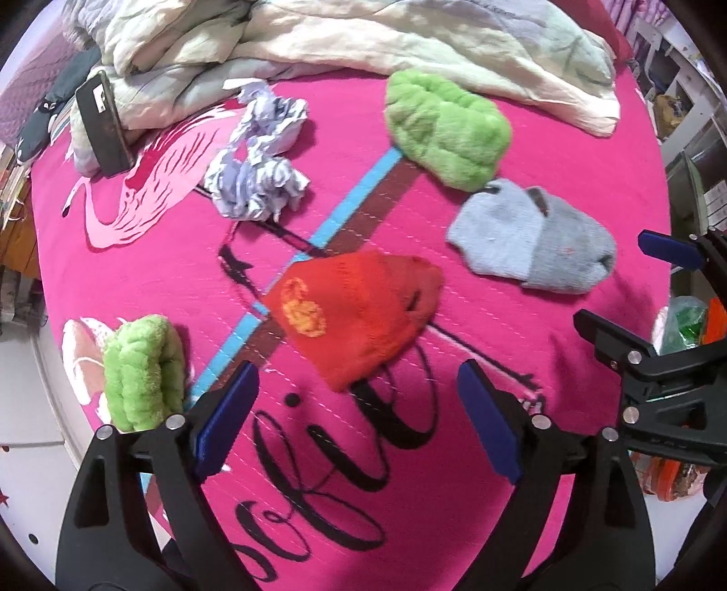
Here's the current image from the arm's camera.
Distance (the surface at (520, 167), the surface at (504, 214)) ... 7.7cm
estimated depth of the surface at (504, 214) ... 15.1cm
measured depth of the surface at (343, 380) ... 14.3cm
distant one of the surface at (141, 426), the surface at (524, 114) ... the surface at (524, 114)
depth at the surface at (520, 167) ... 18.5cm
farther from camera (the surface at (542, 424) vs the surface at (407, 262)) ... the surface at (407, 262)
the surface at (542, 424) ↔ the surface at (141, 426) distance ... 20.8cm
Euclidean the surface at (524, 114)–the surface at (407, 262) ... 22.6cm
